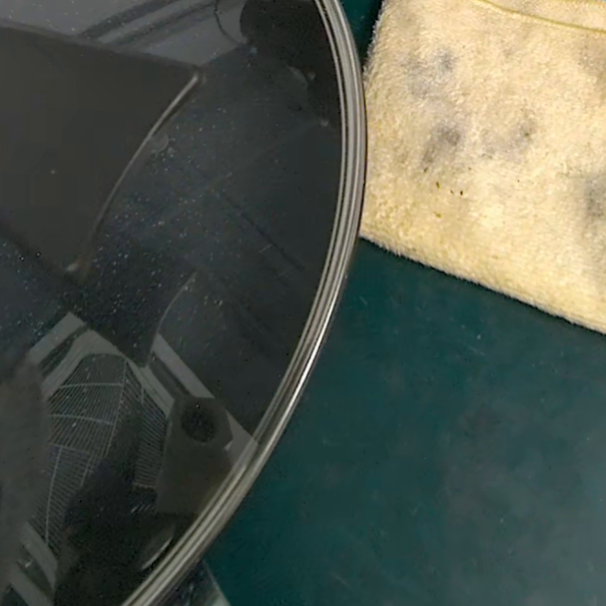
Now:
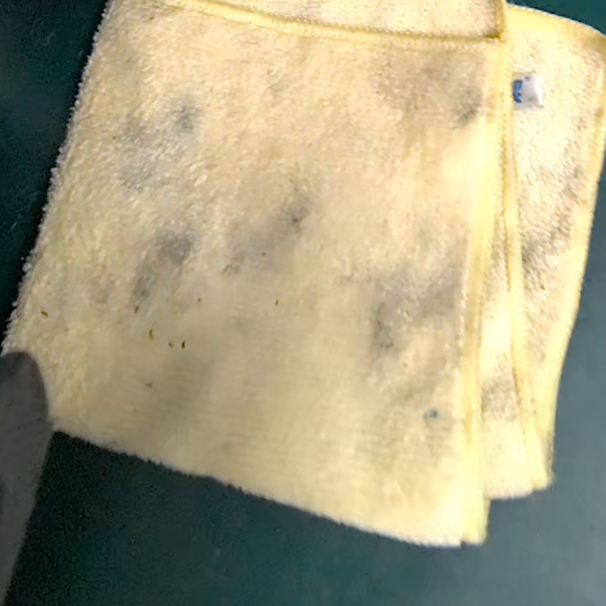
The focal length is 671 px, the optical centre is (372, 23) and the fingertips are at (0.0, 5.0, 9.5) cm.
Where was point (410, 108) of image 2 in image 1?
[603, 76]
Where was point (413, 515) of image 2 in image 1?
out of view
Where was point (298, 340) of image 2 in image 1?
[535, 205]
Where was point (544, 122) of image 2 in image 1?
out of view
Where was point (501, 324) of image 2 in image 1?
out of view
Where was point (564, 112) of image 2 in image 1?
out of view
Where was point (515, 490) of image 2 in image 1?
out of view
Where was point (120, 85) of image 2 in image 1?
[403, 34]
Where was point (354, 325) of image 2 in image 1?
[573, 201]
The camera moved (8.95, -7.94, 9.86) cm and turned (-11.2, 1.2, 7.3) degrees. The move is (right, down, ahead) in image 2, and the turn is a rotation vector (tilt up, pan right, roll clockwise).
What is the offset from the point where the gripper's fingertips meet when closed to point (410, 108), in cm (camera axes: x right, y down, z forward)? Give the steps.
In image 1: (603, 76)
Lens distortion: small
With the camera's turn undone = (603, 76) rotated by (11.2, -1.2, -7.3) degrees = (586, -84)
Parallax in y = -84 − 108 = -192 px
Pixels from centre = -84 − 23 = -107 px
Depth = (focal length × move down − pixels from centre × move ahead) ÷ parallax = (671 × (-7.94) − (-107) × 9.86) ÷ (-192) = (-5327.74 − (-1055.02)) ÷ (-192) = -4272.72 ÷ (-192) = 22.3 cm
Right of the camera ≈ 1.3 cm
Down from the camera ≈ 2.6 cm
From the fingertips = (right, down, depth) − fingertips = (1.3, 2.6, 22.3) − (0.0, 5.0, 9.5) = (1.3, -2.4, 12.8) cm
Between the fingers? no
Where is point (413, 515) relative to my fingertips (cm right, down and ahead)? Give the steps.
In image 1: out of view, so can't triangulate
Depth ≈ 17.5 cm
Right of the camera ≈ 1.1 cm
Down from the camera ≈ 12.1 cm
From the fingertips = (right, down, depth) − fingertips = (1.1, 12.1, 17.5) − (0.0, 5.0, 9.5) = (1.1, 7.1, 8.0) cm
Between the fingers? no
